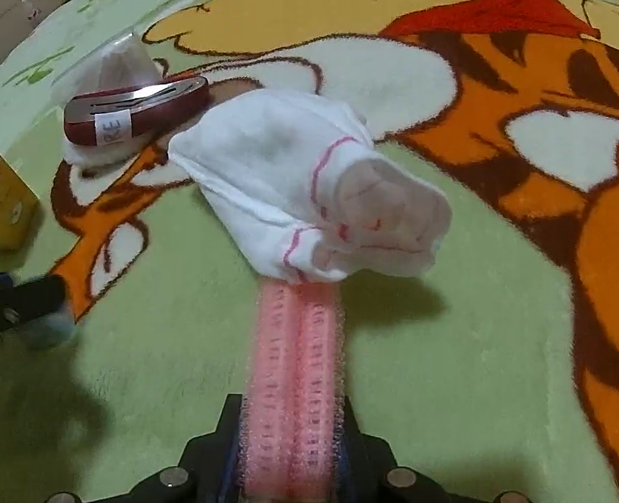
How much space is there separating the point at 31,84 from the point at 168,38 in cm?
25.5

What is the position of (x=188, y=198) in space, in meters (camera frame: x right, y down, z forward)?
(-0.063, -0.029, 0.190)

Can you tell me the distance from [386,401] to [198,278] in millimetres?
95

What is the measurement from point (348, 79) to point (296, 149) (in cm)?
13.8

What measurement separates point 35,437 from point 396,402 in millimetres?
171

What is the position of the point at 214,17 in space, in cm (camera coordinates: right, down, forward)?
(-9.0, -24.4, 32.4)

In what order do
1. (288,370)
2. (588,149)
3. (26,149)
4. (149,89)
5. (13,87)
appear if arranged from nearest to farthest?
(288,370) → (588,149) → (149,89) → (26,149) → (13,87)

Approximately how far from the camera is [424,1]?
26.1 centimetres

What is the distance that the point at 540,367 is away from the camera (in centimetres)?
11.5

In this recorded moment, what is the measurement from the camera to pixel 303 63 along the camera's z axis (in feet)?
0.772

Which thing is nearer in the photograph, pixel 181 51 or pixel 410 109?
pixel 410 109

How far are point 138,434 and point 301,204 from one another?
111mm

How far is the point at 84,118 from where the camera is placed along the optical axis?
8.01 inches

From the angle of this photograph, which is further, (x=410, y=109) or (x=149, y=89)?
(x=149, y=89)

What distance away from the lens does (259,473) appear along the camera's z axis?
0.261ft

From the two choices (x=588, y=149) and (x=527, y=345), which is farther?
(x=588, y=149)

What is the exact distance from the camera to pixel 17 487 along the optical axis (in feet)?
0.389

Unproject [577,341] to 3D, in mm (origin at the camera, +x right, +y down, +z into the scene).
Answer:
(105, 30, 117)

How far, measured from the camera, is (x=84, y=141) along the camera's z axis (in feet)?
0.681

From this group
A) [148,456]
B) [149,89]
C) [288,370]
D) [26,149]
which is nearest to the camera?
[288,370]

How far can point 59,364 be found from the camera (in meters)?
0.152

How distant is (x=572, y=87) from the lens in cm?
18.4

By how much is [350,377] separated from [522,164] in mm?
132
